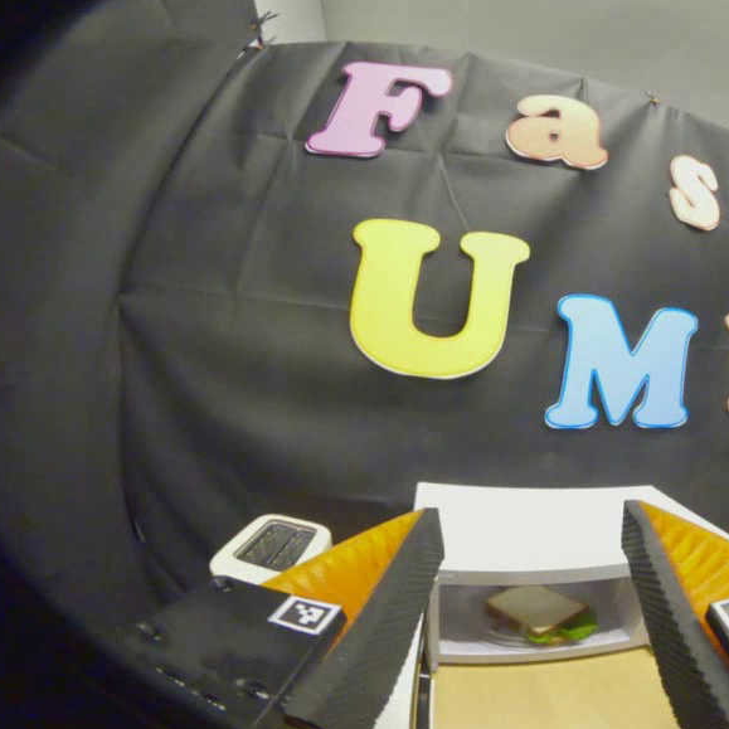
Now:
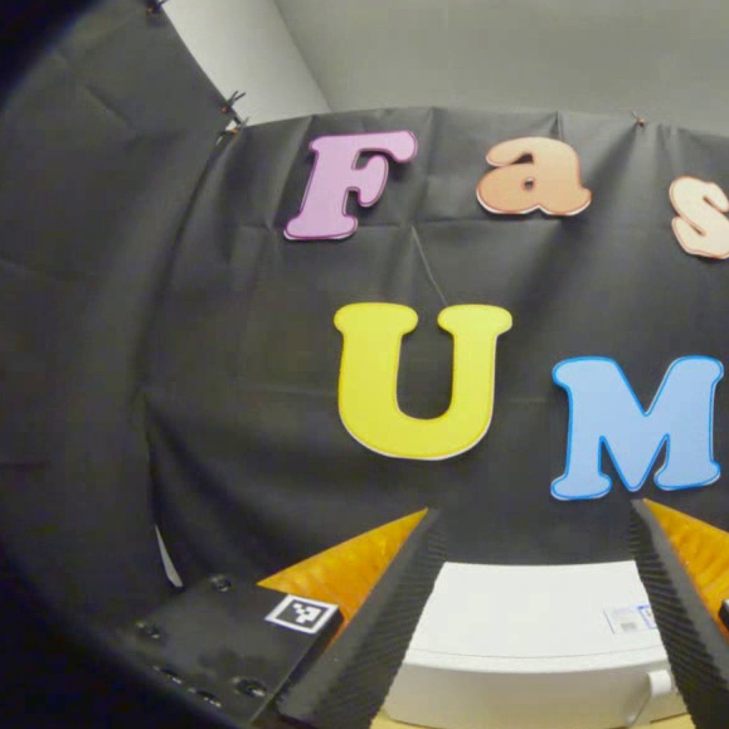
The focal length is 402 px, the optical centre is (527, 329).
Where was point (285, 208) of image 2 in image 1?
[308, 123]
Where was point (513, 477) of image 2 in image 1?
[511, 401]
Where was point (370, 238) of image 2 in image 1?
[396, 161]
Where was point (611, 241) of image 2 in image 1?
[618, 198]
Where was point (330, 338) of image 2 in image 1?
[346, 250]
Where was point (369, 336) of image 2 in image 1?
[389, 252]
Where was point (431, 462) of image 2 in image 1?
[437, 382]
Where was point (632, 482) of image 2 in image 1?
[614, 417]
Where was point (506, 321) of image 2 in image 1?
[524, 252]
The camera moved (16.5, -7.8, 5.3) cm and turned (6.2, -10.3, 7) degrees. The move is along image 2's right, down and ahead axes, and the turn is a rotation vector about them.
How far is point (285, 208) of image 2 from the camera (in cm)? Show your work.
In image 1: (308, 123)
Lens distortion: too large to triangulate
Estimated depth: about 83.0 cm
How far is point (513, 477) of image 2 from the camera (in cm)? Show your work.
In image 1: (511, 401)
Lens distortion: too large to triangulate
Estimated depth: about 72.3 cm
